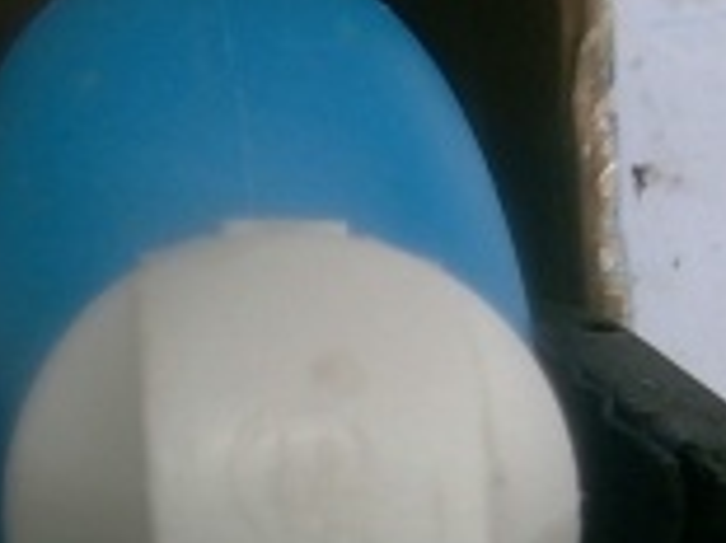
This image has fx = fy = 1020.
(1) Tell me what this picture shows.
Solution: It shows a close, out-of-focus view of a smooth blue object with a rounded white part at its lower end, next to dark and pale surfaces.
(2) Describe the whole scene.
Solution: A smooth, curved blue object with a rounded off-white part, possibly a cap, fills most of the blurry view. To its right are a dark shadowed area, a narrow brownish edge and a pale surface with a few dark specks. A dark, rough-looking object sits at the lower right.
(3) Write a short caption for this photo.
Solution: A blurry close-up of a blue object with a rounded white cap-like part.
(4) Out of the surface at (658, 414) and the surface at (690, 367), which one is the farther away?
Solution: The surface at (690, 367).
